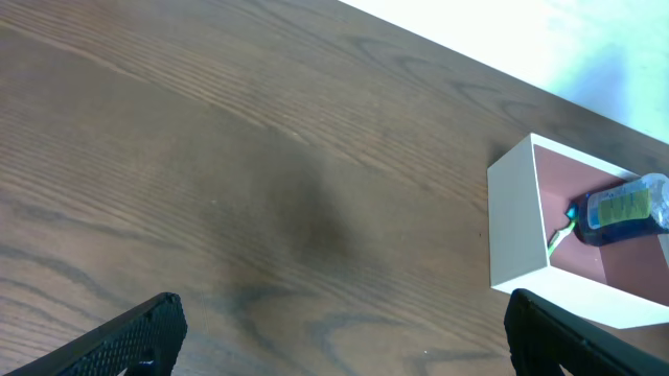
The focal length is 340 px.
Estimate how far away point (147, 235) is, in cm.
33.8
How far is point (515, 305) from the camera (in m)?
0.089
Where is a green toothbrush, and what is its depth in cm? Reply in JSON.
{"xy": [560, 234], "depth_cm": 48.5}
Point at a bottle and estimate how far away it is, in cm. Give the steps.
Pixel: (623, 212)
Edge pixels: (618, 186), (628, 238)
Apparent span = sqrt((628 - 618)^2 + (238 - 186)^2) = 53 px
Physical span ≈ 6.9 cm
Depth = focal length * physical span / apparent span = 340 * 6.9 / 53 = 44.3 cm
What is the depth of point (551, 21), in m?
0.559
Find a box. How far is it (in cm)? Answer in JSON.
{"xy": [549, 168], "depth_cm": 47.4}
